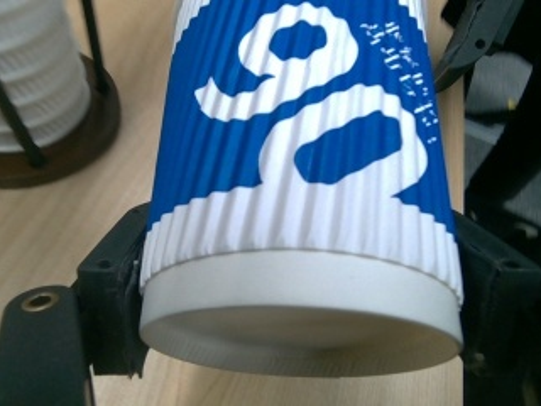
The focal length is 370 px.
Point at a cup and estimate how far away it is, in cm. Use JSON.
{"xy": [301, 285], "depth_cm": 5.2}
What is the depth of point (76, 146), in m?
0.206
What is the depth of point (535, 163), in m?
0.409
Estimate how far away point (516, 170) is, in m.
0.426
